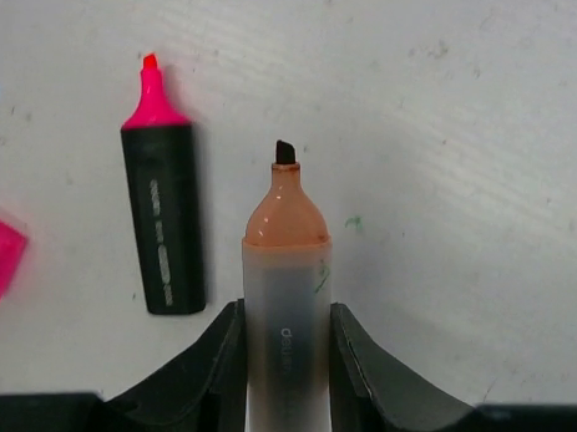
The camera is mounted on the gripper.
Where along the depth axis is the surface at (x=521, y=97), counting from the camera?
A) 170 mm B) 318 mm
A)
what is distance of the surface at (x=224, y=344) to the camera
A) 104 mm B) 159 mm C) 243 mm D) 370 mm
A)
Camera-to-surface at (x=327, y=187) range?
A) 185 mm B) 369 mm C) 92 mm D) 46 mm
A)
